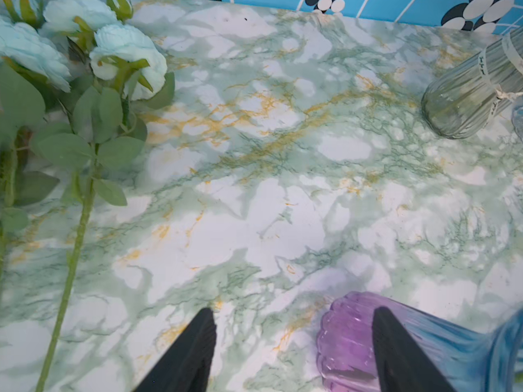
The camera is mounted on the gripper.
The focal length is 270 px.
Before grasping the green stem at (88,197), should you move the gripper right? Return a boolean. False
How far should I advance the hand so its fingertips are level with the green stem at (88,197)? 15.6 centimeters or so.
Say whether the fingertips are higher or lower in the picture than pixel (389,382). The fingertips are higher in the picture.
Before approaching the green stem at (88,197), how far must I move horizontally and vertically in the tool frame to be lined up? Move 18.9 centimeters to the left and 5.3 centimeters down.
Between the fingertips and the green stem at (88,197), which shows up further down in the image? In the image, the fingertips appear further down.
